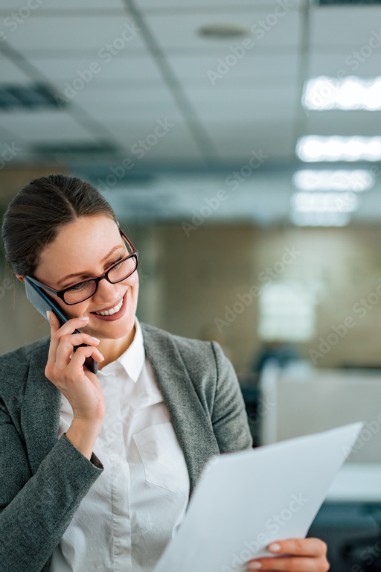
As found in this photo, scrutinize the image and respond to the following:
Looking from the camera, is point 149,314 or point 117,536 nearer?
point 117,536

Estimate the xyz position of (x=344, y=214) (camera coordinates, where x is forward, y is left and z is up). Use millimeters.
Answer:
(7308, -1784, 831)

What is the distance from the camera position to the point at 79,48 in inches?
131

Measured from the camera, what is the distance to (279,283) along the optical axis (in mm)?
7060

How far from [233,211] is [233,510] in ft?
20.1

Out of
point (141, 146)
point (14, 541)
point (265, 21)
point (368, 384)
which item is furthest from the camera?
point (141, 146)

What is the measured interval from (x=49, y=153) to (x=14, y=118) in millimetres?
1056

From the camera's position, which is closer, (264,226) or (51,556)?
(51,556)

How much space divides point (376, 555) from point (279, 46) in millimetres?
3120

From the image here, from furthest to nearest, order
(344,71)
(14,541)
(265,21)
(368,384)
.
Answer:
(368,384) > (344,71) > (265,21) > (14,541)

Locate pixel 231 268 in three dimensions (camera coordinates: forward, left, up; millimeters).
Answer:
(6978, -462, 194)

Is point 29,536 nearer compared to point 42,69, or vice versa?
point 29,536

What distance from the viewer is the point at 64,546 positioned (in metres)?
1.13

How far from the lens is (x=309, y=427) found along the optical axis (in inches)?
182

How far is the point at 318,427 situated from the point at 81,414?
3835mm

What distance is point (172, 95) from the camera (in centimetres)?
414

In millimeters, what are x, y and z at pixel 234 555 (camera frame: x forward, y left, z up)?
(987, -71, -436)

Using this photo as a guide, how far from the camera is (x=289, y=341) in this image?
690 centimetres

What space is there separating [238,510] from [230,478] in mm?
101

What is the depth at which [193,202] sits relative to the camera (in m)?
6.76

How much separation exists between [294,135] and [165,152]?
123 cm

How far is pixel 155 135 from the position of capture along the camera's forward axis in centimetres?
517

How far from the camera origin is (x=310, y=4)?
9.52 ft
